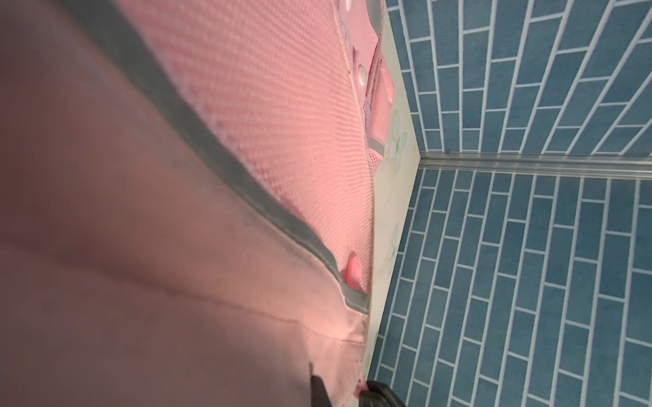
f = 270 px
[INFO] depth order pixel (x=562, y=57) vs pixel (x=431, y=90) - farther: pixel (x=431, y=90)
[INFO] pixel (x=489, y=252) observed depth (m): 0.704
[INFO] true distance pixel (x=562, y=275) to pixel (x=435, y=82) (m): 0.475
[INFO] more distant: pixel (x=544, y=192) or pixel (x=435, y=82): pixel (x=544, y=192)
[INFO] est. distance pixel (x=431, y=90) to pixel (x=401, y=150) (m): 0.126
